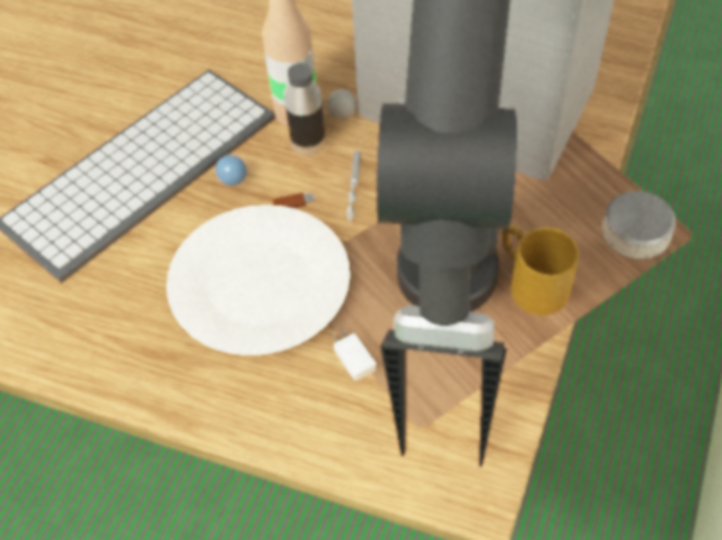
(1) What's the camera depth reading for the can @ (x=638, y=225)? Use a full sentence.
Solution: The camera sees the can @ (x=638, y=225) at a depth of 112.2 cm.
(2) How far apart are the keyboard @ (x=133, y=174) and the mug @ (x=545, y=259) in real space, point to point? Use a full sentence.
Solution: Measured in 3D, the distance from the keyboard @ (x=133, y=174) to the mug @ (x=545, y=259) is 53.0 cm.
(3) From where this photo was taken, how far away is the keyboard @ (x=133, y=174)? Use a full sentence.
Solution: In this image, the depth of the keyboard @ (x=133, y=174) is roughly 122.4 cm.
(4) distance from camera to the bottle @ (x=304, y=112)? Use a full sentence.
Solution: From where the picture was taken, the bottle @ (x=304, y=112) is about 118.7 cm away.
(5) depth of the mug @ (x=545, y=259)
Use a full sentence.
Solution: Relative to the camera, the mug @ (x=545, y=259) sits at a depth of 111.5 cm.
(6) Between pixel (x=169, y=156) and the bottle @ (x=304, y=112), what's the distance? Use a full sentence.
Solution: Pixel (x=169, y=156) and the bottle @ (x=304, y=112) sit about 19.0 cm from each other.
(7) Please identify which of pixel (x=525, y=169) and pixel (x=473, y=216) is nearest the camera. Use a full sentence.
Solution: Of the two, pixel (x=525, y=169) and pixel (x=473, y=216), the one nearest the camera is pixel (x=473, y=216).
(8) What's the depth to pixel (x=444, y=101)? Use a full sentence.
Solution: The camera's distance to pixel (x=444, y=101) comes out to 67.6 cm.
